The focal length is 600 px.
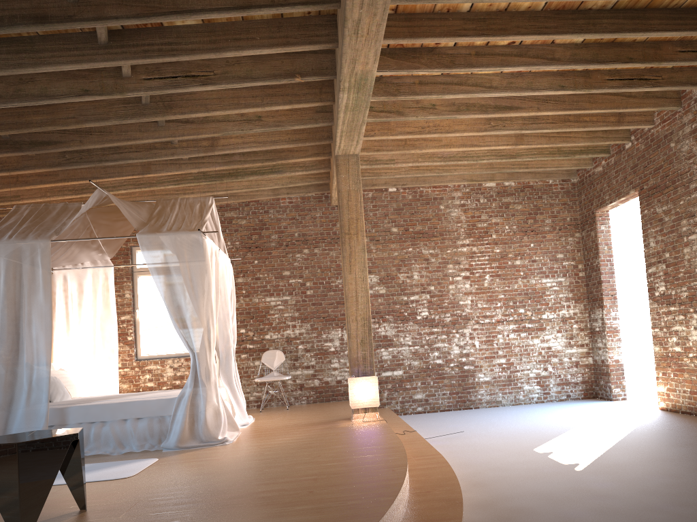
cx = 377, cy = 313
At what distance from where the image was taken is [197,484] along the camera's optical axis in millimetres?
4052

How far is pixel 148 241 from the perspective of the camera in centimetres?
592

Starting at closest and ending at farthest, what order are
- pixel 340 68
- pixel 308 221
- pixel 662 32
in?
pixel 340 68, pixel 662 32, pixel 308 221

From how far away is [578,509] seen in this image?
152 inches

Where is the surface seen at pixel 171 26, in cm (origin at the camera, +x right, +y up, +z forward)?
(-168, 233, 486)

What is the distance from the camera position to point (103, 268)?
25.0 ft

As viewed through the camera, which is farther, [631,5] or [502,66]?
[502,66]

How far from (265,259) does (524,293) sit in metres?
4.26

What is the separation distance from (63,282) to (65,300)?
224mm

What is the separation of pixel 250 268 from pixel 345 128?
3.87 metres

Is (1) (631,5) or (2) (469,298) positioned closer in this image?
(1) (631,5)

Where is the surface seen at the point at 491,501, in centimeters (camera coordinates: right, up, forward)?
(80, -132, 420)

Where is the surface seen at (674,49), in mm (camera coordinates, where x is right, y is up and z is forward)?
(2899, 2597, 5907)

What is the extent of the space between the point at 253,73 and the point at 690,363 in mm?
5979

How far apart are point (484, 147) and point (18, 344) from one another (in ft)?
19.6

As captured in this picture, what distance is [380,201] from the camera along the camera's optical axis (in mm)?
9778

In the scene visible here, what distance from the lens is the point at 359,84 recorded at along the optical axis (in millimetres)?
5229

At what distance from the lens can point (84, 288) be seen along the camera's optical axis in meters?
7.63

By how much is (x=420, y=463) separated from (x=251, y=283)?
5376 millimetres

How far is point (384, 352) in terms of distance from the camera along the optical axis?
9627 millimetres

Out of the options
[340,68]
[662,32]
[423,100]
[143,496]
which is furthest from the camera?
[423,100]

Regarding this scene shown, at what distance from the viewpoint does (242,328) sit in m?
9.45

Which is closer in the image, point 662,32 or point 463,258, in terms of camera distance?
point 662,32
